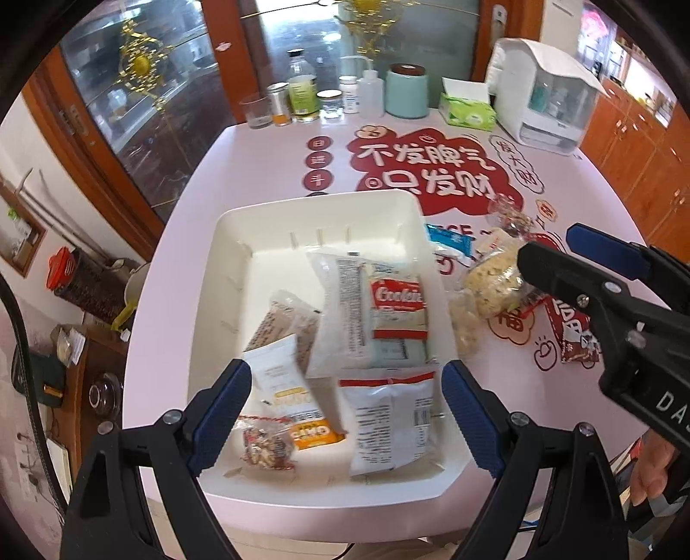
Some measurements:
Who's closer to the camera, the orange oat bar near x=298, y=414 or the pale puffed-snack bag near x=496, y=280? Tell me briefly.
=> That's the orange oat bar.
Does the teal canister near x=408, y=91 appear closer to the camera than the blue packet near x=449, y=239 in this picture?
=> No
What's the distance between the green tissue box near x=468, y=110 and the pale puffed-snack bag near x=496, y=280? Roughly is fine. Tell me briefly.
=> That's roughly 49 cm.
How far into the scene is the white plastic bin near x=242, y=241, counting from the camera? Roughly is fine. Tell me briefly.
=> It's 34 cm away.
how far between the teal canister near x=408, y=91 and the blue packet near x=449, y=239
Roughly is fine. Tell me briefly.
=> I'd say 42 cm.
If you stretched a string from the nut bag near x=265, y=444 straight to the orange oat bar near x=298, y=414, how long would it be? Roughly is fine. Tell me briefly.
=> Roughly 5 cm in a straight line.
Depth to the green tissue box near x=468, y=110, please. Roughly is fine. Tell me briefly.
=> Approximately 48 cm.
